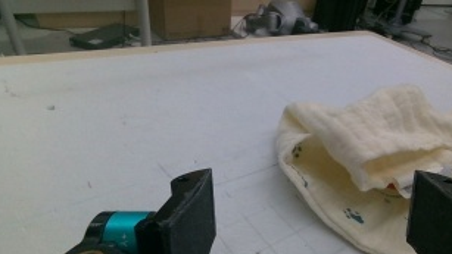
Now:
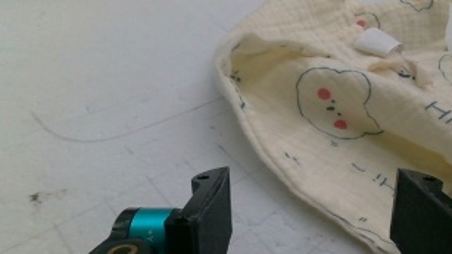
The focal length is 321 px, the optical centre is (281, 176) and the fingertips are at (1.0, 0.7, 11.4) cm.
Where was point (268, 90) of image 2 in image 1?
[324, 159]
